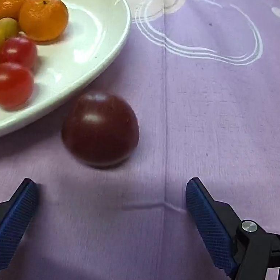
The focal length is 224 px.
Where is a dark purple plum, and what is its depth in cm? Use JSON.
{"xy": [100, 129], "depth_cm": 10.6}
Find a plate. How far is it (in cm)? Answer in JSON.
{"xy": [100, 27], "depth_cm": 18.8}
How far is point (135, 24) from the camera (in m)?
0.206
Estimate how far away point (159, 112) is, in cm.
14.9
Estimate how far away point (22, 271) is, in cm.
9.1
